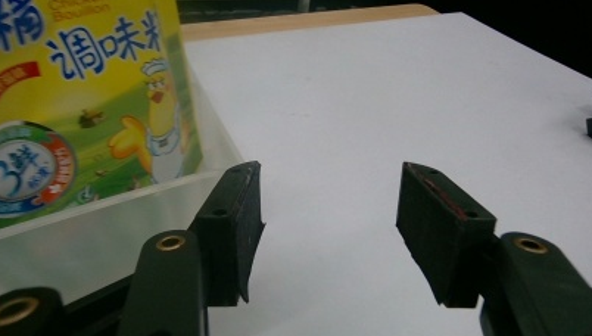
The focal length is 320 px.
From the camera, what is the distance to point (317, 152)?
0.290 meters

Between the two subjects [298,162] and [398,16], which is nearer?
[298,162]

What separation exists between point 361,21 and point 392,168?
378mm

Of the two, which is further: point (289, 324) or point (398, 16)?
point (398, 16)

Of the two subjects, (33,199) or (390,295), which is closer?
(33,199)

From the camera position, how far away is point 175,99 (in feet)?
0.639

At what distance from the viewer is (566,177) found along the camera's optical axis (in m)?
0.308

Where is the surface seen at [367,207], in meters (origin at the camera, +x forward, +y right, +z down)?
(0.254, 0.057, 0.031)

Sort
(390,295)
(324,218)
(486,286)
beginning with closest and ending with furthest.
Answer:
(486,286) → (390,295) → (324,218)

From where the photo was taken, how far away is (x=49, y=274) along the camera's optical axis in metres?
0.131

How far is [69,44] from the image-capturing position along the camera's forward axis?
0.138 meters

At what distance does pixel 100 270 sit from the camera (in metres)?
0.144

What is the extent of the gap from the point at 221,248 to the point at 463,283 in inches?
2.25

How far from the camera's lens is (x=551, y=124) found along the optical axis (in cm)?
37.0

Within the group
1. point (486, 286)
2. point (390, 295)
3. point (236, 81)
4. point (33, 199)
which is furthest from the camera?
point (236, 81)

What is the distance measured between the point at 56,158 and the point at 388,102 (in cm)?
31.2

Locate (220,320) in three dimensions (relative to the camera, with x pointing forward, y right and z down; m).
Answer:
(0.183, -0.044, 0.088)

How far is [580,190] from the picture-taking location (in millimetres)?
297

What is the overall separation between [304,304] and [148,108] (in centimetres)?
14.5

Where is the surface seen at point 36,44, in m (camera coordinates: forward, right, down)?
(0.128, -0.103, -0.049)

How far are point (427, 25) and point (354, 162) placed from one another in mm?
390

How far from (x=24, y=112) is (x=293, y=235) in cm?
16.2

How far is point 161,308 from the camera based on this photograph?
0.052 metres
